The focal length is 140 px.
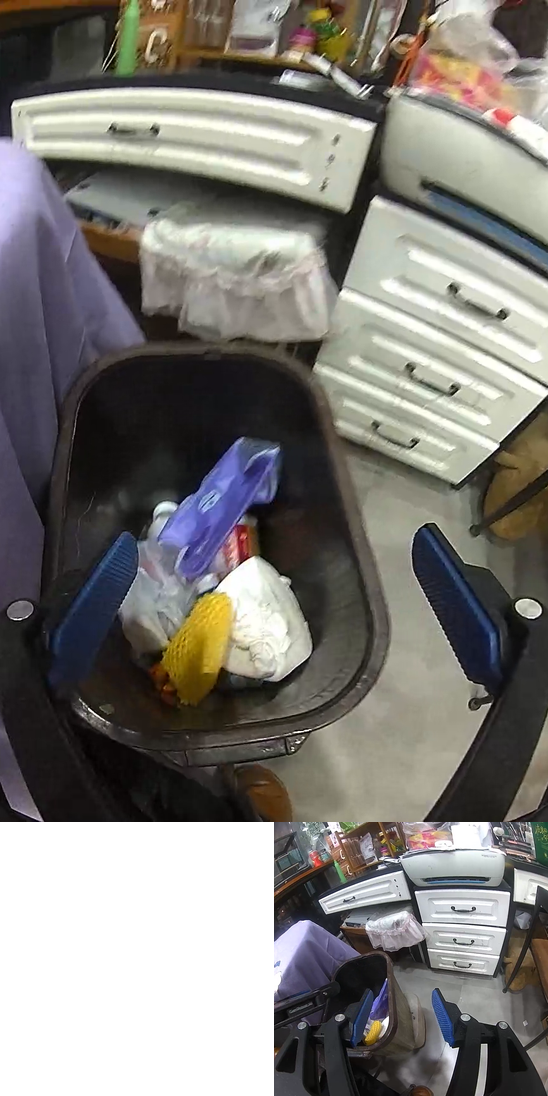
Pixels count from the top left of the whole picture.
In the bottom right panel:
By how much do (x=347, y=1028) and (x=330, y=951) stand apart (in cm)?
43.7

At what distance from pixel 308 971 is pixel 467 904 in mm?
618

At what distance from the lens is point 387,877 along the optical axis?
1.776 ft

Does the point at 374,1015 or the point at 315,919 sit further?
the point at 315,919

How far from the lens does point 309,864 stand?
71.4 cm

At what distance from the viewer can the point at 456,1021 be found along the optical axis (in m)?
0.077

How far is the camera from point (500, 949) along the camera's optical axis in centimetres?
59.7

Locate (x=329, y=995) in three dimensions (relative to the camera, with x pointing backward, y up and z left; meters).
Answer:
(-0.153, -0.049, 0.107)

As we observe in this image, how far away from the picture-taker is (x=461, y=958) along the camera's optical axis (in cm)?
75.5

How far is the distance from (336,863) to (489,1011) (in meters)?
1.407

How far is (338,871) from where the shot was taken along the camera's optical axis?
0.734 meters

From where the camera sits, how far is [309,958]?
0.285 metres

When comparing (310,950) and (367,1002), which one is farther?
(310,950)

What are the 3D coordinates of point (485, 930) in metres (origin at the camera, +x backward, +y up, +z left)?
(-0.558, 0.133, -0.355)

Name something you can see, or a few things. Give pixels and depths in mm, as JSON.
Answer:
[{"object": "purple wrapper", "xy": [381, 1002], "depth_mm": 445}]

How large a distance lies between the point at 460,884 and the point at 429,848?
0.182 meters

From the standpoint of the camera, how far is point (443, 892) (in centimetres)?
51.5

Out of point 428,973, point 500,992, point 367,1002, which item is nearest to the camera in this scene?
point 367,1002
